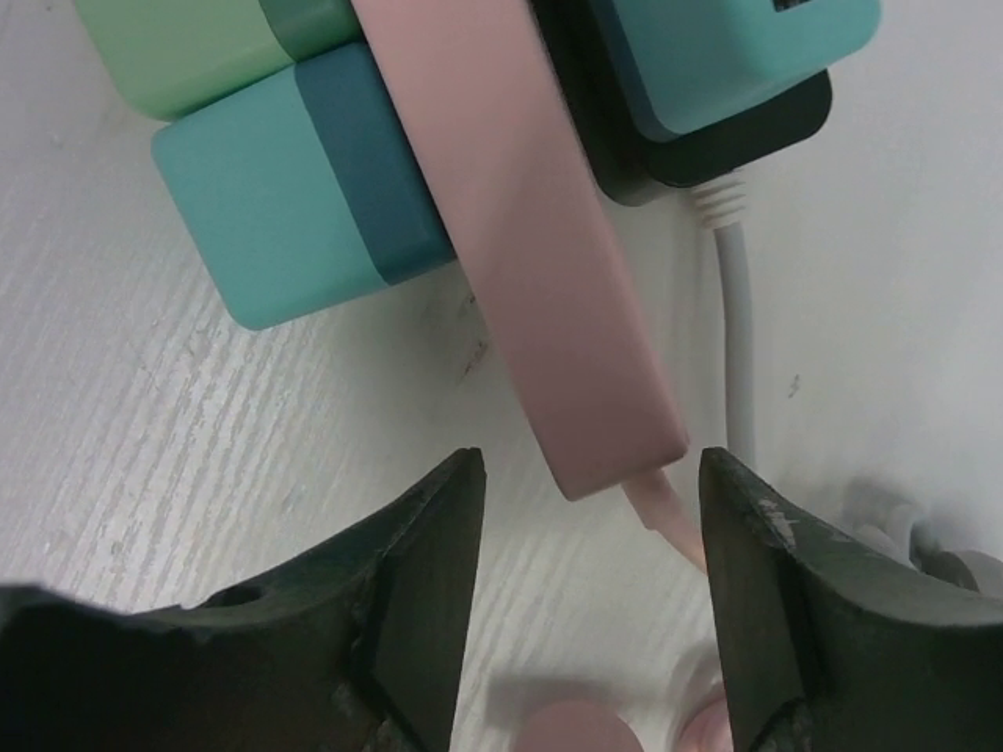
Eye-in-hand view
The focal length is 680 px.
Input: The long pink plastic power strip near <458, 47> is how far from the teal plug near <287, 165>?
A. 1.7 cm
B. 3.8 cm
C. 2.5 cm
D. 5.6 cm
Output: B
Input: the teal plug near <287, 165> how wide
A. 3.0 cm
B. 4.4 cm
C. 2.1 cm
D. 6.5 cm
Output: B
Input: Estimate the distance from the camera to the teal plug near <287, 165>.
A. 26.8 cm
B. 58.8 cm
C. 12.2 cm
D. 5.6 cm
Output: C
